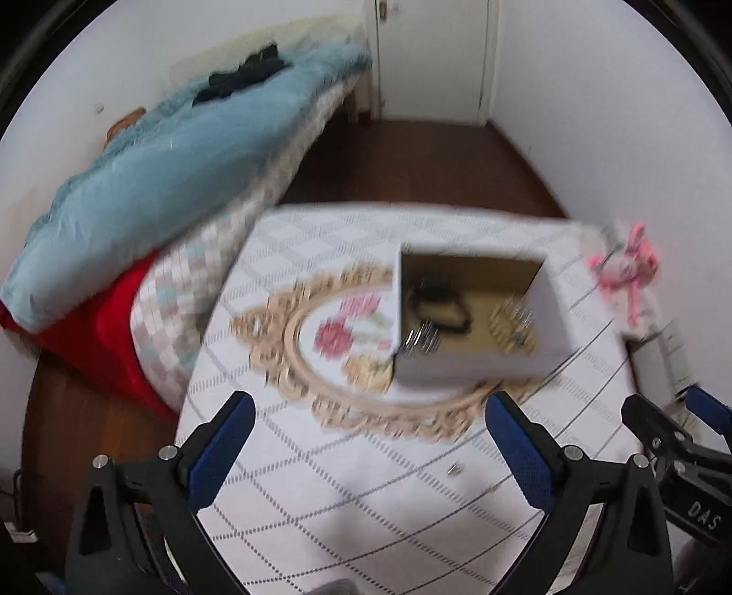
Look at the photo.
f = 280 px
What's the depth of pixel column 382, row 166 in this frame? That's 135.3 cm.
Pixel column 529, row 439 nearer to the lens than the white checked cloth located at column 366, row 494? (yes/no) yes
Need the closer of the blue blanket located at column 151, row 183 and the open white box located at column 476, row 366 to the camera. The open white box is closest.
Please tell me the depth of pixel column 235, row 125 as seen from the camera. I'd estimate 40.9 cm.
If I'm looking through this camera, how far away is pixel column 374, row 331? Looks like 30.9 cm.
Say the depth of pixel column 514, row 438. The camera is 8.0 cm from pixel column 514, row 438.
